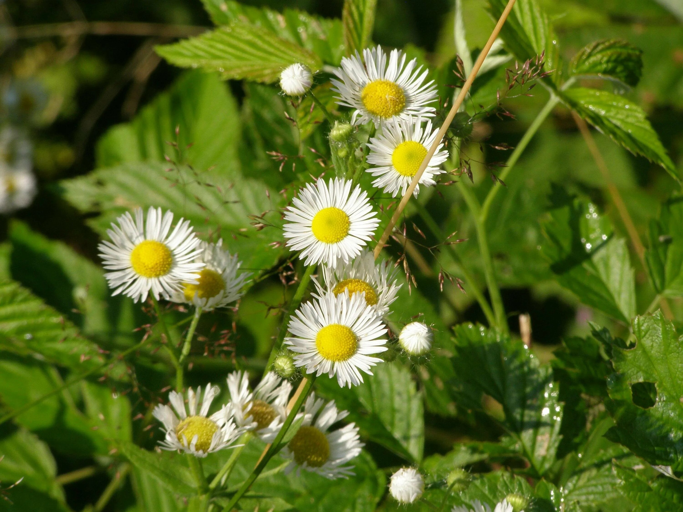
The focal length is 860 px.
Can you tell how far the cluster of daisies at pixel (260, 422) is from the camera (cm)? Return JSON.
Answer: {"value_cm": 15.5}
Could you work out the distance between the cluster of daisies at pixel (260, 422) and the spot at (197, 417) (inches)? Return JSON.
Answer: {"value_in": 0.4}
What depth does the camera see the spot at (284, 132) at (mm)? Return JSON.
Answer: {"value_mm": 219}
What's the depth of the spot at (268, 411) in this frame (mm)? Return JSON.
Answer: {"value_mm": 156}
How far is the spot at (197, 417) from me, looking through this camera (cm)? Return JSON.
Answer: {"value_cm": 15.3}
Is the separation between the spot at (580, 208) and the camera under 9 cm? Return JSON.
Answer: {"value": false}
